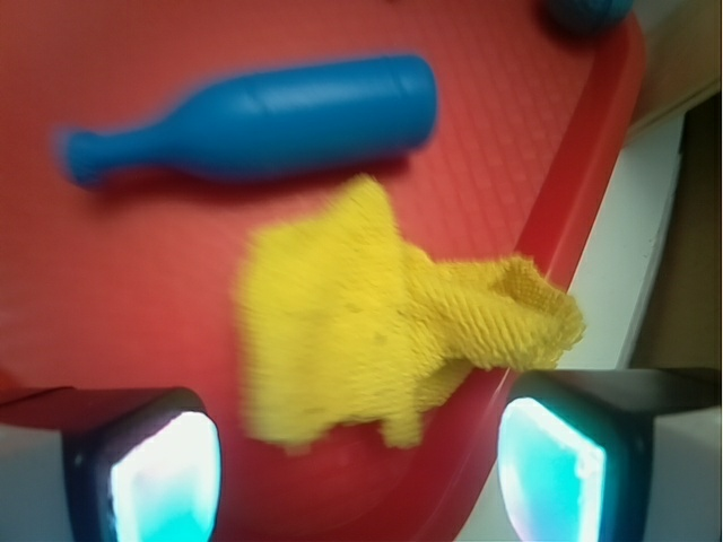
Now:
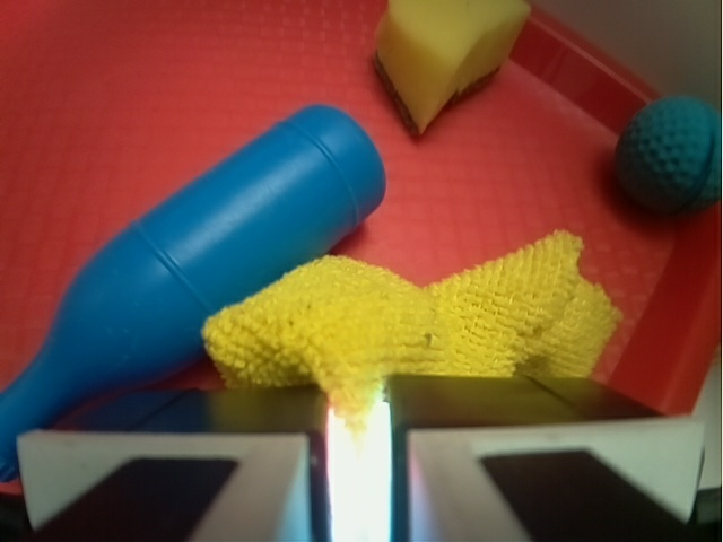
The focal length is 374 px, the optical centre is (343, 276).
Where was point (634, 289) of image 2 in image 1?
[567, 94]
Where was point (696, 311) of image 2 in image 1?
[611, 100]
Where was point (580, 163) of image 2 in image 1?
[518, 1]
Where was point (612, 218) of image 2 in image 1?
[547, 42]
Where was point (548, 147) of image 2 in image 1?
out of view
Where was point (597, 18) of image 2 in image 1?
out of view
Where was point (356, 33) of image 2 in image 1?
out of view
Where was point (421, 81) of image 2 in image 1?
out of view
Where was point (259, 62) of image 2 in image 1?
out of view
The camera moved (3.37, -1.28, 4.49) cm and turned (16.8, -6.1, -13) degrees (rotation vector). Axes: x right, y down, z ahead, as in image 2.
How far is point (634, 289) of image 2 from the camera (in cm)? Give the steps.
Same point in image 1: (567, 94)
Lens distortion: too large to triangulate
Depth by eye ≈ 12.0 cm
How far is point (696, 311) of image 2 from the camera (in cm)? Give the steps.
Same point in image 1: (611, 100)
Lens distortion: too large to triangulate
Depth by eye ≈ 10.1 cm
